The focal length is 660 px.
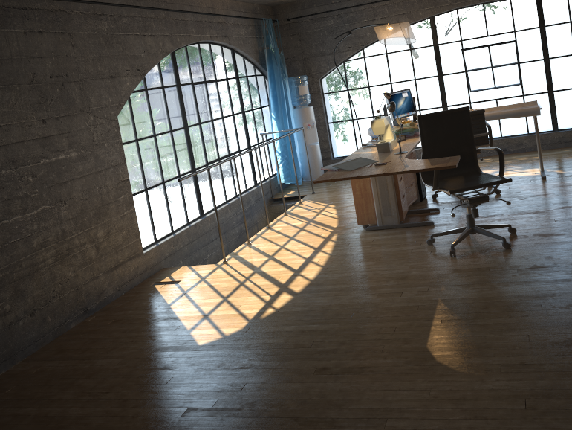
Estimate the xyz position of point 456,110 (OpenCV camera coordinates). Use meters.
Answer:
(1.33, -0.81, 5.02)

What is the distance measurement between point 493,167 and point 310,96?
281 centimetres

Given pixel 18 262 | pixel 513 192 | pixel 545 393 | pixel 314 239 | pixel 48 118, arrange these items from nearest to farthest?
pixel 545 393
pixel 18 262
pixel 48 118
pixel 314 239
pixel 513 192

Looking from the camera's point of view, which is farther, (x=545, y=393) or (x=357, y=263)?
(x=357, y=263)

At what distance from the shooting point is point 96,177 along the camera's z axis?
5.06m

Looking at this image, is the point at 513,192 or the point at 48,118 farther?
the point at 513,192

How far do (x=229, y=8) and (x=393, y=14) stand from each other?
235 centimetres

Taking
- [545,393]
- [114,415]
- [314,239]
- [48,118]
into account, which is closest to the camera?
[545,393]

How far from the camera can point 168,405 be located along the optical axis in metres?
3.30

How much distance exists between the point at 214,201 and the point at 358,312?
6.50 ft

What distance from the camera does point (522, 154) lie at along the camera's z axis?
8.41 meters

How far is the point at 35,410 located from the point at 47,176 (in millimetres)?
1668

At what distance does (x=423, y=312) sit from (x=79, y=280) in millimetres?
2462

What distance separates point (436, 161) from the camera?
441 centimetres

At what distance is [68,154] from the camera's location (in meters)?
4.77

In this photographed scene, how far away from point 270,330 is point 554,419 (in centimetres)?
180

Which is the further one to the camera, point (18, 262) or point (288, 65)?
point (288, 65)

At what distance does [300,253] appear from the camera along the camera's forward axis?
18.3 ft

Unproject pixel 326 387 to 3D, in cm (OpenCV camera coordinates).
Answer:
(19, 80, 319)

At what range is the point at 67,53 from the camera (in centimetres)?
482

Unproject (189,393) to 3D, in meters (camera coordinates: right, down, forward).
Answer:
(-0.48, 0.88, 3.38)

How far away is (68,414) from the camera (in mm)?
3391

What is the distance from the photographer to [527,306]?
12.1ft
